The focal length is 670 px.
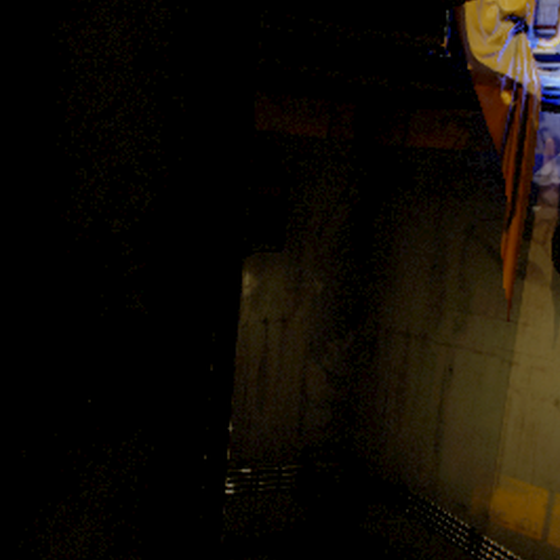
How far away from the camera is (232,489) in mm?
7745

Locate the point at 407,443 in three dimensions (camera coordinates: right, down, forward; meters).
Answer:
(1.50, 1.89, 7.60)

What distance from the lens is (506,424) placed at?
686cm

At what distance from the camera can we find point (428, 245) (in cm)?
729

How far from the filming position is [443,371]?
23.8 ft

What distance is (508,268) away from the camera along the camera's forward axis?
5817mm

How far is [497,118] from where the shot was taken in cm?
562

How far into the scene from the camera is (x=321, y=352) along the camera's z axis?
786cm

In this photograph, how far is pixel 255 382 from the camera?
7683 mm

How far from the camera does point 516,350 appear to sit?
6.74 m
